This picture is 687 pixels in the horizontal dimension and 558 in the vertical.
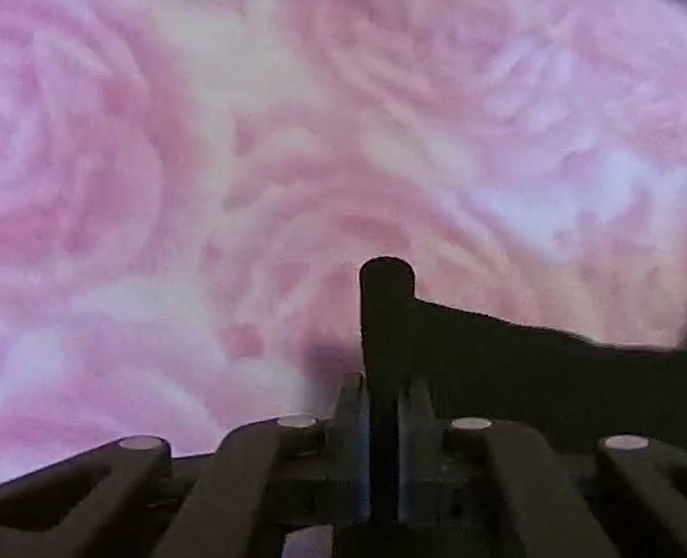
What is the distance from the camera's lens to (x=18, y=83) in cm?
17.7

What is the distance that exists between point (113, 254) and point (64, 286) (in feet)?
0.05

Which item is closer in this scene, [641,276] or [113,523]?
[113,523]

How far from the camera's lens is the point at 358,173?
0.20 metres

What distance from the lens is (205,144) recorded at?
0.615 feet

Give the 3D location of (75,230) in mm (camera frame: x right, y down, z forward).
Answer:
(-66, -11, 167)

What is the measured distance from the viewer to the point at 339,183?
19.5 cm

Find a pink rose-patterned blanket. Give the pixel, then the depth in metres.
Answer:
(15,142), 0.170 metres

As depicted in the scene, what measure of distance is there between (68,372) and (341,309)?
2.69 inches

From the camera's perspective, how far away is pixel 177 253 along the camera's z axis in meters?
0.17

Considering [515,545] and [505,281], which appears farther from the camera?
[505,281]

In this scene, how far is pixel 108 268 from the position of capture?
165 millimetres

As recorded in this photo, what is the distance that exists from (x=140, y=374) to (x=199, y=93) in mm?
82

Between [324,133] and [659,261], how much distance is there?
4.63 inches

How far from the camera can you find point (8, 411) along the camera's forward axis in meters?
0.14

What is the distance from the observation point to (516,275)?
200mm

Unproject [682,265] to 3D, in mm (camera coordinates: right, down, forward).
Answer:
(114, -4, 224)
